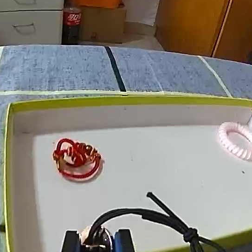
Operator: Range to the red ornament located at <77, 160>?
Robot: It's about 230 mm away.
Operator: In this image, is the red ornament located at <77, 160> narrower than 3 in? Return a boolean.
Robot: True
